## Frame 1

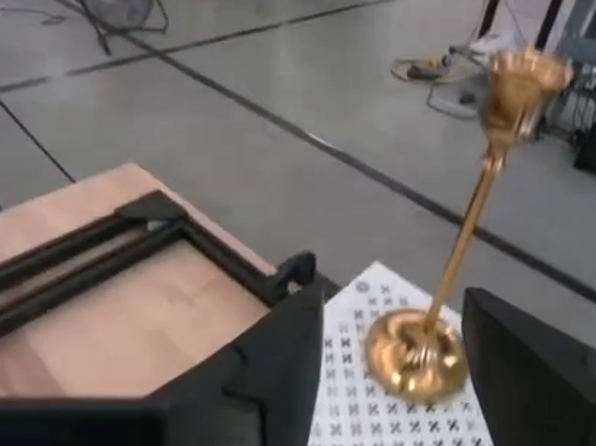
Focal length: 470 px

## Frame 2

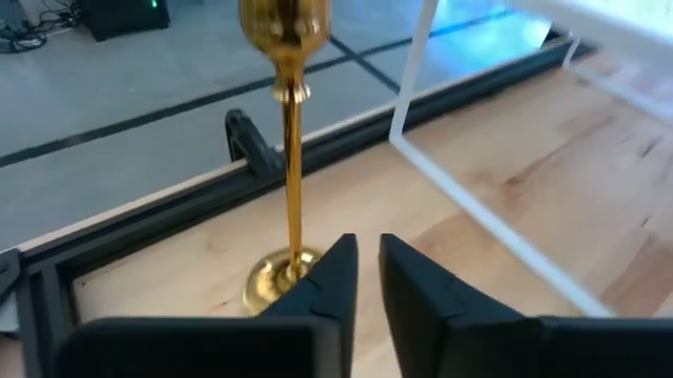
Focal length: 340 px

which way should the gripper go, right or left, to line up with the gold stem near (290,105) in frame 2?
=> left
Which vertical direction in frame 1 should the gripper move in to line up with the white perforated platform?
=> down
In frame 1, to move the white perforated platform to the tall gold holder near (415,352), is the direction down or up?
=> up
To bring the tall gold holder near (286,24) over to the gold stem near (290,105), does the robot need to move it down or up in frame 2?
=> down
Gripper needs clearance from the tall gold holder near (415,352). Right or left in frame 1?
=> left
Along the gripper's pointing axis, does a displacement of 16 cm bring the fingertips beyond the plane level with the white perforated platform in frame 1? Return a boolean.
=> true
